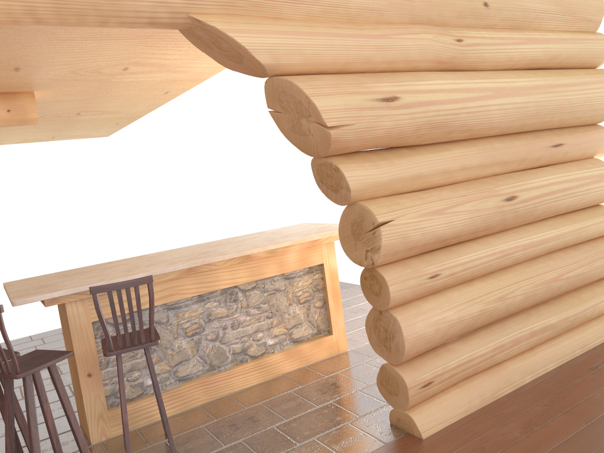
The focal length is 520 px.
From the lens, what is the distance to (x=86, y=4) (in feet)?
8.20

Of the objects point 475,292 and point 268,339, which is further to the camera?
point 268,339

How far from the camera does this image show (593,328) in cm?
474

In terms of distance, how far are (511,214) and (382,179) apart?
1257 mm

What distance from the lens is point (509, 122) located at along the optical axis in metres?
4.08

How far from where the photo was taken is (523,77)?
418 cm

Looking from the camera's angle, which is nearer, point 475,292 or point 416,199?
point 416,199

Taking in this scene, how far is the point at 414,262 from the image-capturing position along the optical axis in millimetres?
3650

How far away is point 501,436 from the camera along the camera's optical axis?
341cm

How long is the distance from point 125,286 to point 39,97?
328cm

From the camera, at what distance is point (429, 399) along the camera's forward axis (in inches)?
147

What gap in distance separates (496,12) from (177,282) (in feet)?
10.9

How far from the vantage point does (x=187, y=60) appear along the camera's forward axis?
4.87 m

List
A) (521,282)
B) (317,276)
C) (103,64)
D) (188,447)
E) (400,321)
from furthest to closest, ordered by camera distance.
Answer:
1. (317,276)
2. (103,64)
3. (521,282)
4. (188,447)
5. (400,321)

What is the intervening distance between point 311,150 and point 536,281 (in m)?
2.23

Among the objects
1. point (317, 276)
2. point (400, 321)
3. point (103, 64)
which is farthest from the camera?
point (317, 276)

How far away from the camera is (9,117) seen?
522cm

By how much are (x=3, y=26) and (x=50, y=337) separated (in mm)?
5412

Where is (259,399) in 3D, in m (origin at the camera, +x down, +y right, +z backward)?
(1.48, -0.37, -4.48)

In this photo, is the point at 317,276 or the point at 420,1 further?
the point at 317,276

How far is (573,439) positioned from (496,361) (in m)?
0.87

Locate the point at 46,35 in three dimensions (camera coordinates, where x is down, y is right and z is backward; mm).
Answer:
(-1316, -1759, -3597)

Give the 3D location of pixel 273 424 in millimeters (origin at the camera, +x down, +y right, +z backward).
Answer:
(1513, -219, -3999)
